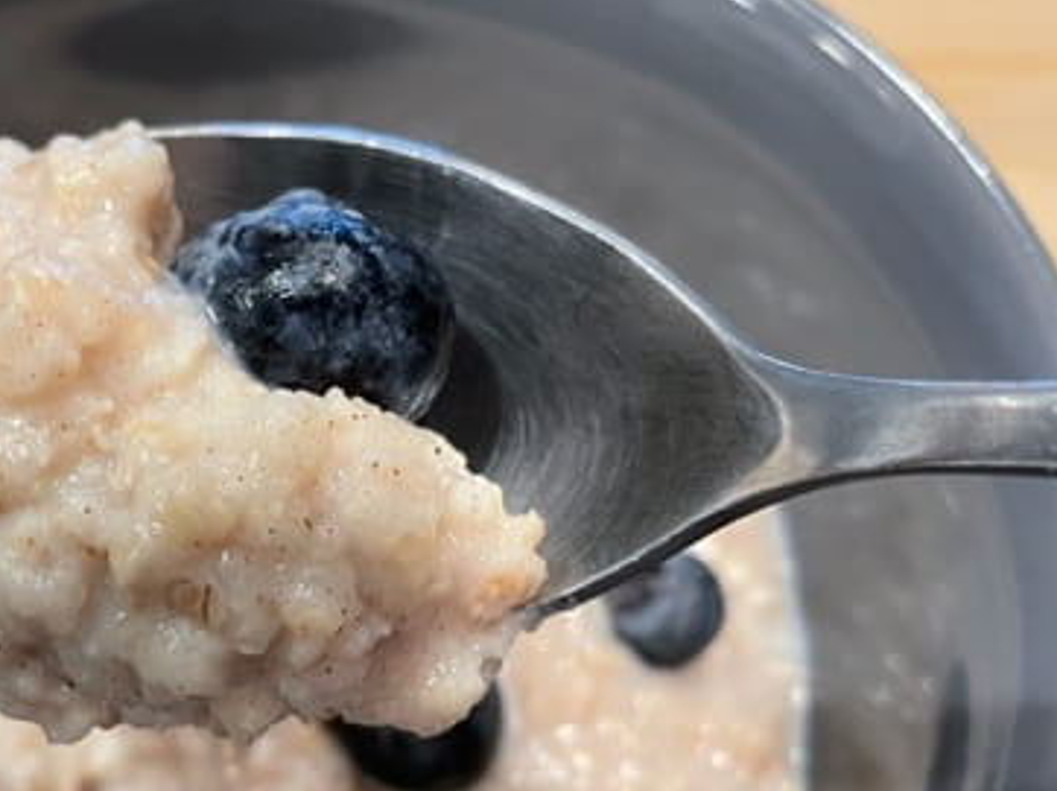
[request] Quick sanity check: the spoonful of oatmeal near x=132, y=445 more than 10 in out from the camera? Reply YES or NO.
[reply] NO
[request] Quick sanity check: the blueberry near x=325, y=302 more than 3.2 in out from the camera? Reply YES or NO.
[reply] YES
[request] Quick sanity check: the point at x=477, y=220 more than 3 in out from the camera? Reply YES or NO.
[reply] YES
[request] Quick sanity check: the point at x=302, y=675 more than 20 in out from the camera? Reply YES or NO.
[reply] NO
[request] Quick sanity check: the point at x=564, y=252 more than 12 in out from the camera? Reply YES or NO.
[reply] NO
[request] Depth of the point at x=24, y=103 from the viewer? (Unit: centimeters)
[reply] 22.6 cm
